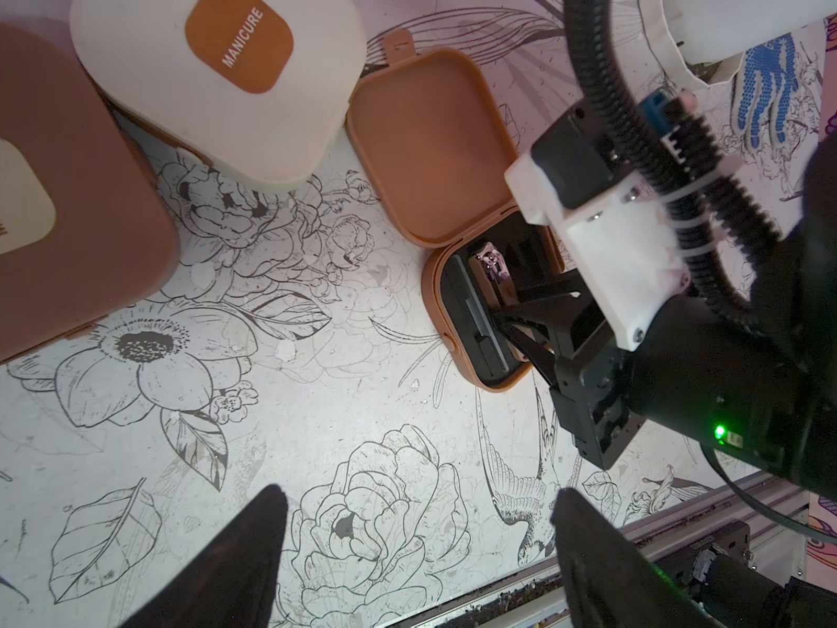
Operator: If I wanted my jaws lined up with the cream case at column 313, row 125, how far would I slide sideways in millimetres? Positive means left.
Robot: 57
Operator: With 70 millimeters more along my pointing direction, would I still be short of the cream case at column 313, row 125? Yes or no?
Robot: Yes
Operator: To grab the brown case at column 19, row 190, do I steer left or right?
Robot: left
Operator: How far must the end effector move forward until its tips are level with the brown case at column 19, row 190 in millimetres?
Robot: 78
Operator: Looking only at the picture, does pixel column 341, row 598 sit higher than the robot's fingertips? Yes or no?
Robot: No
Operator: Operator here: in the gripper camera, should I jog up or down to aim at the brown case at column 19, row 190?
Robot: up
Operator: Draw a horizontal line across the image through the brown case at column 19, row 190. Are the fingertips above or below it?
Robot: Below
